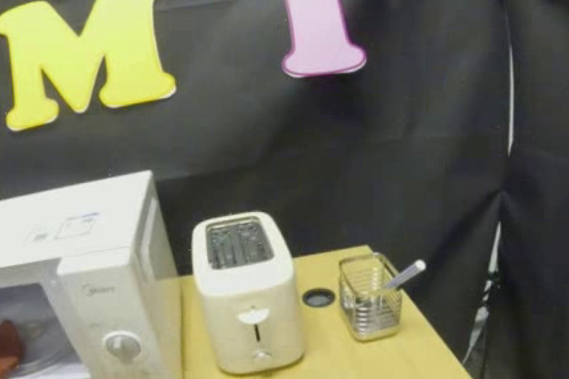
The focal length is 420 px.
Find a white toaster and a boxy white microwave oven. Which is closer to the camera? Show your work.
White toaster: pixel (240, 256), depth ≈ 55.4 cm
Boxy white microwave oven: pixel (40, 267), depth ≈ 41.6 cm
Compare the depths: 41.6 < 55.4
Closer to the camera: boxy white microwave oven
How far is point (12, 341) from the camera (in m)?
0.575
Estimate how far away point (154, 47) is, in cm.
72.5
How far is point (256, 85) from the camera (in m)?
0.769
